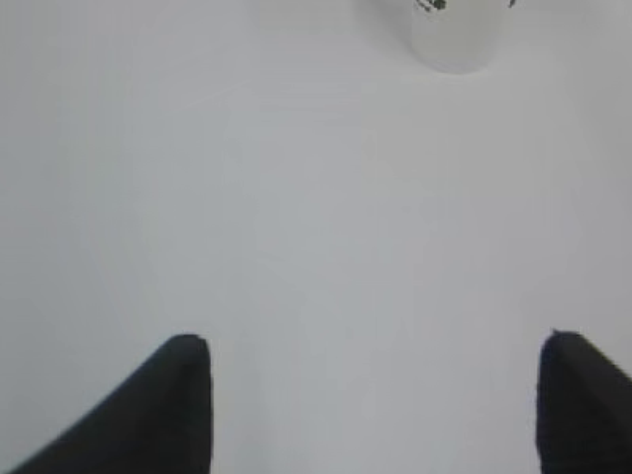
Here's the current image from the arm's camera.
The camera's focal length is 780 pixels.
The distance separating the surface at (371, 405) and the surface at (7, 397) is roughly 16 centimeters.
Of the surface at (182, 457) and the surface at (325, 107), the camera is farther from the surface at (325, 107).
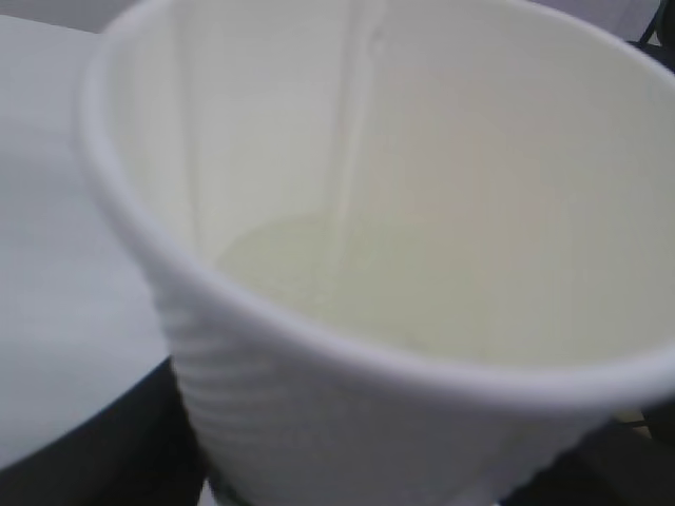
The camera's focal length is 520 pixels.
The distance separating the surface at (112, 279) and the surface at (84, 308) is roughly 2 centimeters.
Of the surface at (53, 402) and the surface at (84, 308), the camera is farther from the surface at (84, 308).
